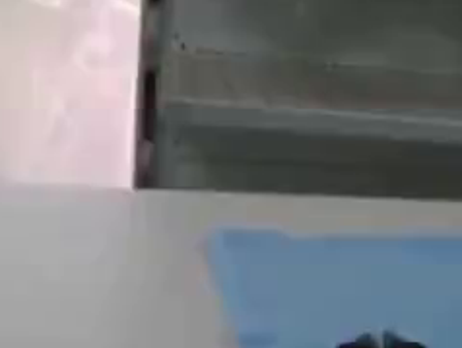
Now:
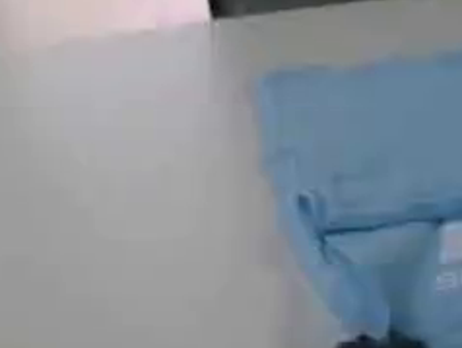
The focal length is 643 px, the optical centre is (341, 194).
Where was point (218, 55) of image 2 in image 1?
[168, 259]
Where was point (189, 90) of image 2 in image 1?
[126, 319]
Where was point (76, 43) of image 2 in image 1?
out of view
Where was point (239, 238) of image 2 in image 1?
out of view
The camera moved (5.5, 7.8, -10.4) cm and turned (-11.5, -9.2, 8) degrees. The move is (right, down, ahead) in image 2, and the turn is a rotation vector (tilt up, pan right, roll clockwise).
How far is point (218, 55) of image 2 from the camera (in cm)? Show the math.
Match in image 1: (168, 259)
Lens distortion: small
Corrected for the turn = (168, 259) rotated by (11.5, 9.2, -8) degrees = (277, 145)
Disparity in y = 145 - 55 = 90 px
Pixels from centre = 145 - 194 = -49 px
Depth = (focal length * move down - pixels from centre * move ahead) / disparity = (643 * 7.8 - (-49) * (-10.4)) / 90 = (5015.4 - 509.6) / 90 = 4505.8 / 90 = 50.1 cm
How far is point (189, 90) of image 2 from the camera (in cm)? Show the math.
Match in image 1: (126, 319)
Lens distortion: small
Corrected for the turn = (126, 319) rotated by (11.5, 9.2, -8) degrees = (249, 206)
Disparity in y = 206 - 90 = 116 px
Pixels from centre = 206 - 194 = 12 px
Depth = (focal length * move down - pixels from centre * move ahead) / disparity = (643 * 7.8 - 12 * (-10.4)) / 116 = (5015.4 - (-124.8)) / 116 = 5140.2 / 116 = 44.3 cm
